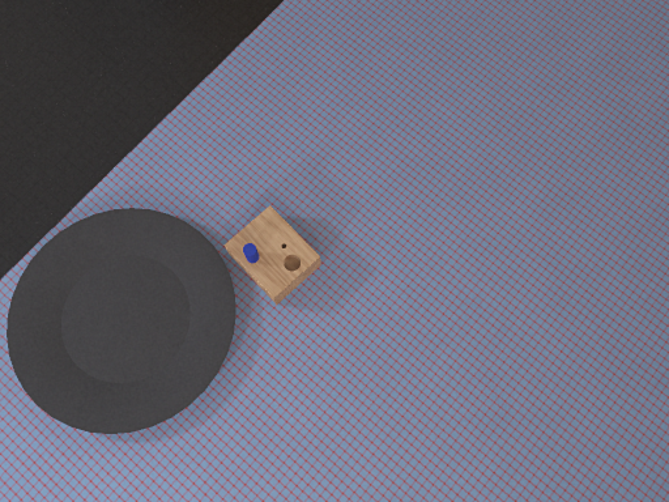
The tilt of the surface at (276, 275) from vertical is 90 deg.
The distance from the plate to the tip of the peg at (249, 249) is 2.8 centimetres.
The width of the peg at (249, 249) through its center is 1.4 centimetres.
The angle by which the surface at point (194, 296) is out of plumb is 73 deg.
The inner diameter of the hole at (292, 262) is 1.8 centimetres.
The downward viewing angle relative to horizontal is 74 deg.
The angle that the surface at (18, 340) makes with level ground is 13 deg.
